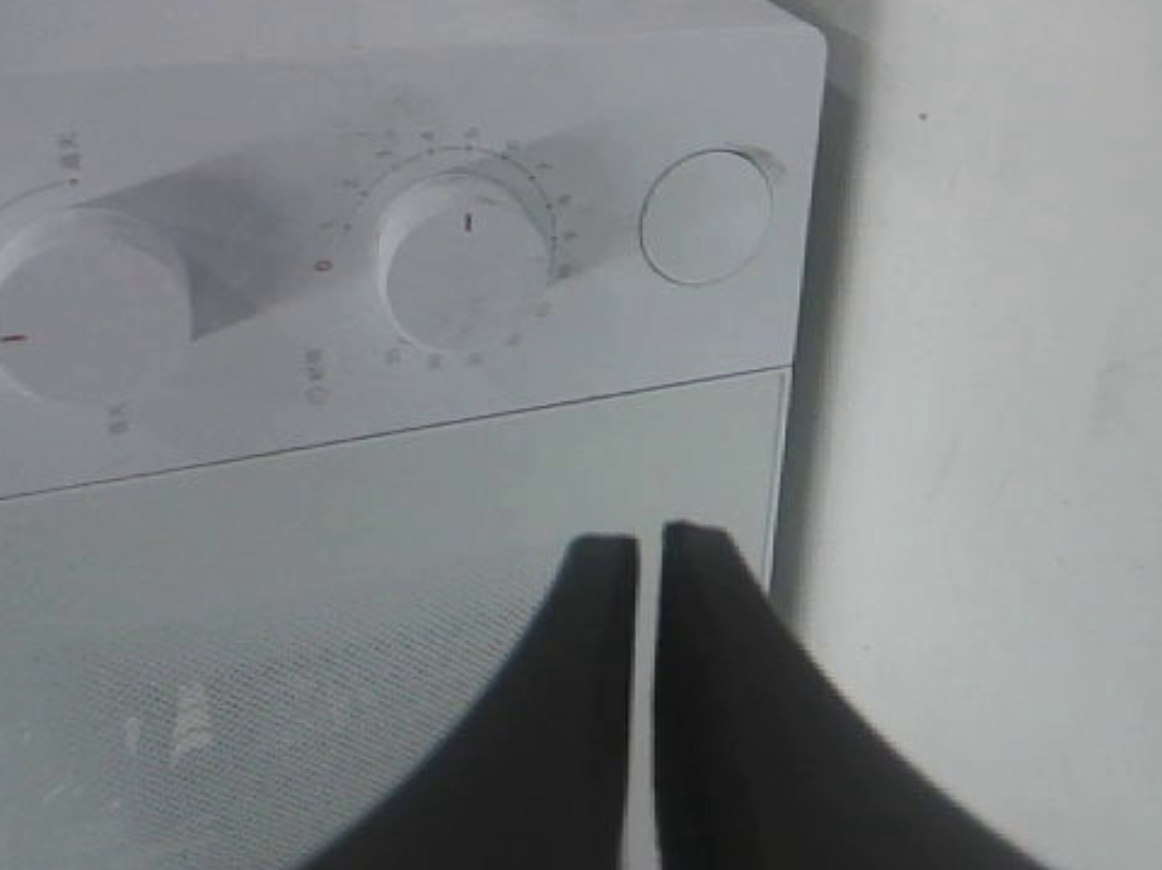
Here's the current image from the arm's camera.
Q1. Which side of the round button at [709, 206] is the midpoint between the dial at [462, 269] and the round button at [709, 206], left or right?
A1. left

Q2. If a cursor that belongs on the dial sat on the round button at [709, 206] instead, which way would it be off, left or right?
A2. right

